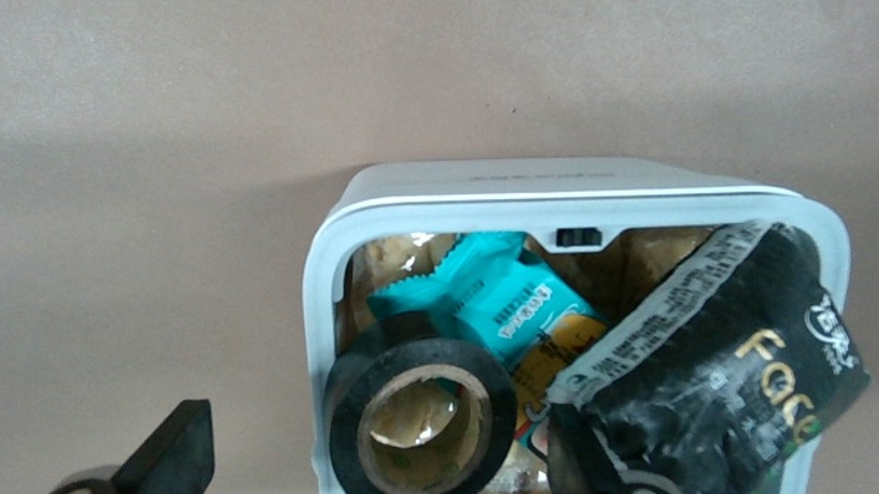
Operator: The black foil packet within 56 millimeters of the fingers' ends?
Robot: No
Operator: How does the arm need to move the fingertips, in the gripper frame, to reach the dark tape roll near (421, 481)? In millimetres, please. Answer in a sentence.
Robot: Measured from the fingertips in the gripper frame, the dark tape roll near (421, 481) lies 11 millimeters to the right, 10 millimeters down and 6 millimeters back.
